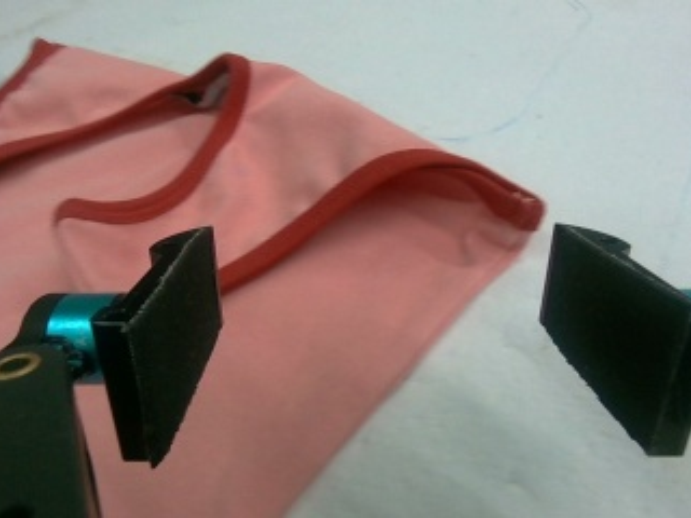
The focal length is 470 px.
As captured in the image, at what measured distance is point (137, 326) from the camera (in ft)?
0.22

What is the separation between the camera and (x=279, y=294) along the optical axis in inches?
6.33

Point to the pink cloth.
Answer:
(201, 216)

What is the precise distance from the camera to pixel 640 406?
0.08 meters

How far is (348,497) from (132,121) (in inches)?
8.51

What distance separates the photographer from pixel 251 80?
0.21 meters

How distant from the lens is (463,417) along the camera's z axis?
12.9 cm

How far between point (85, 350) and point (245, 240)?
10.4 cm

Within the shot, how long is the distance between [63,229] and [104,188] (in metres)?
0.05

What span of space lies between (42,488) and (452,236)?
0.15 metres

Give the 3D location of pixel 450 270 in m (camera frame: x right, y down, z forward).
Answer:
(0.036, 0.004, 0.162)

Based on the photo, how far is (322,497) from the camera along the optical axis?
0.12 m

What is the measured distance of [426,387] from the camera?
136 mm

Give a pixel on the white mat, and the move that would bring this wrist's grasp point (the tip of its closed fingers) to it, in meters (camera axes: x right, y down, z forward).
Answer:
[579,130], offset (0.098, -0.066, 0.098)

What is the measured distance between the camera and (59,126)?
25.1cm

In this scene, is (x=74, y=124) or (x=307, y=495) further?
(x=74, y=124)

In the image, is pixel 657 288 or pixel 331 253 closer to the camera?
pixel 657 288

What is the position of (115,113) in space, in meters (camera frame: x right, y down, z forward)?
(-0.122, -0.078, 0.245)

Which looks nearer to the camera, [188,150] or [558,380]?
[558,380]
